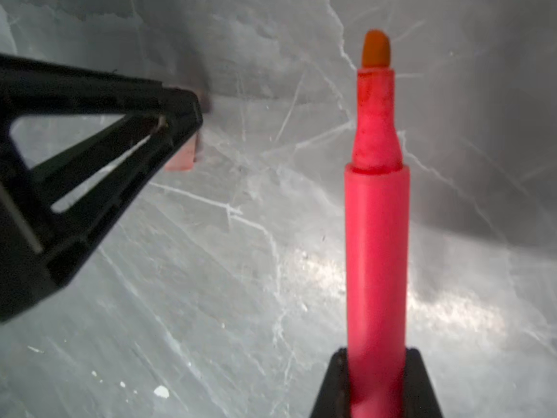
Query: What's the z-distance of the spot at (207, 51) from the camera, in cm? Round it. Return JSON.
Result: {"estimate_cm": 16}
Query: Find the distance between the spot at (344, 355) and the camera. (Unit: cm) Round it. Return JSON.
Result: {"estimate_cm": 9}
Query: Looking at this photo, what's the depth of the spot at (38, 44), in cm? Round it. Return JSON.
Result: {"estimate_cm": 22}
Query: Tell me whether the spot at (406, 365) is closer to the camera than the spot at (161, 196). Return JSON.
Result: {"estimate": true}
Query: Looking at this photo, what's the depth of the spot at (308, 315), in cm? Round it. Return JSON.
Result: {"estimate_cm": 17}
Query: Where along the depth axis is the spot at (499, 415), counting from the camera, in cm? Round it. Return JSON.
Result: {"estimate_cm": 12}
